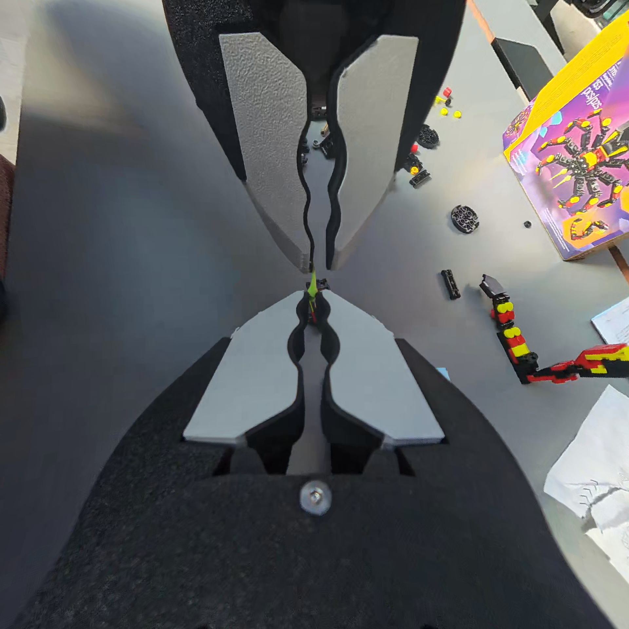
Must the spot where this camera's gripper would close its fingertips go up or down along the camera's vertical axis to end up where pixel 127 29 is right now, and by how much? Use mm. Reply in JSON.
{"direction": "up", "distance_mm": 259}

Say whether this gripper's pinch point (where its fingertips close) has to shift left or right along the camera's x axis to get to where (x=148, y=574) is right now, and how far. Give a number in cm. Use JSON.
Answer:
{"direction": "left", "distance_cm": 2.5}

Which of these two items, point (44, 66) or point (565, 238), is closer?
point (44, 66)

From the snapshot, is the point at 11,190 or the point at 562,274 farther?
the point at 562,274

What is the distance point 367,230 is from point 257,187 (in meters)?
0.157

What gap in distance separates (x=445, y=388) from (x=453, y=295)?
0.615 ft

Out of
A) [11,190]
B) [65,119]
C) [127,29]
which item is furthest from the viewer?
[127,29]

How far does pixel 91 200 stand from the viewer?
0.192 meters

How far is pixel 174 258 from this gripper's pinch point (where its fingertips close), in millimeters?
118

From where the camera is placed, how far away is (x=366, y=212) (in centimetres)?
12.0

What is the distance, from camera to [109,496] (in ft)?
0.171

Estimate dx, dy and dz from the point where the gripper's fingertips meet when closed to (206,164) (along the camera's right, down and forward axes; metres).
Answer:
(-0.091, -0.117, 0.082)

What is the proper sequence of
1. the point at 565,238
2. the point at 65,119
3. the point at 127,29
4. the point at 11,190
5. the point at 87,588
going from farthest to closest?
1. the point at 565,238
2. the point at 127,29
3. the point at 65,119
4. the point at 11,190
5. the point at 87,588

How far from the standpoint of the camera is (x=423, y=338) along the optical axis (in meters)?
0.222

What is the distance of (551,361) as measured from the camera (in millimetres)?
246

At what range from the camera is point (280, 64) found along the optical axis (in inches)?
3.39

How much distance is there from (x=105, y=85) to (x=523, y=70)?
58.0 centimetres

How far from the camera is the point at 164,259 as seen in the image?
7.53 inches

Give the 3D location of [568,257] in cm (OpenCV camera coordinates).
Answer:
(28.0, -6.3, 29.0)

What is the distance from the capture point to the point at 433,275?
24.6 centimetres

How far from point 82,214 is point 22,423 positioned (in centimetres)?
13.7

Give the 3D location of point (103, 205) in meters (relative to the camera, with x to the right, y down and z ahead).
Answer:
(-0.154, -0.079, 0.193)

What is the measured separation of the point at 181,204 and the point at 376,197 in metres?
0.164

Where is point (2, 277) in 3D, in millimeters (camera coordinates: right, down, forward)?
(-193, -23, 163)

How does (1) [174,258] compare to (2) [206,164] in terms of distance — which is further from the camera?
(2) [206,164]

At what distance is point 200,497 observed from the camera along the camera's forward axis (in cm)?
4.9

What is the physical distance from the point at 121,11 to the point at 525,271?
477 mm
